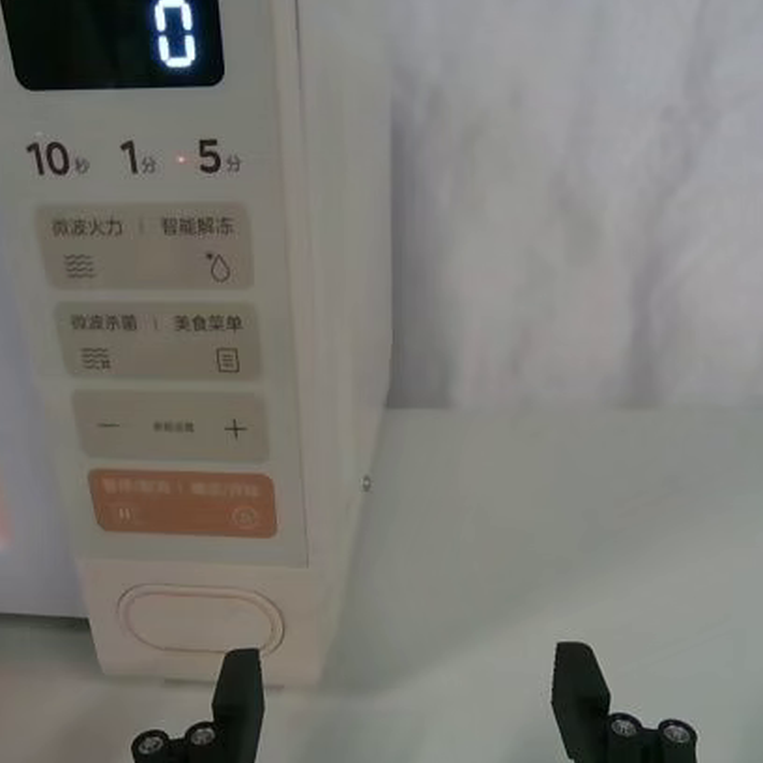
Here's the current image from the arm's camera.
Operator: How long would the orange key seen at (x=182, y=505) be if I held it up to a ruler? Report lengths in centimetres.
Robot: 5.7 centimetres.
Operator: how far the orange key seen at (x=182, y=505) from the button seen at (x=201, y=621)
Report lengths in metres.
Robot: 0.045 metres
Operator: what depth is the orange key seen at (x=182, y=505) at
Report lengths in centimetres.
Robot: Close to 22.5 centimetres.
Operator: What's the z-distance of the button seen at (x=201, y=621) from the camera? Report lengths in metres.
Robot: The depth is 0.245 metres.
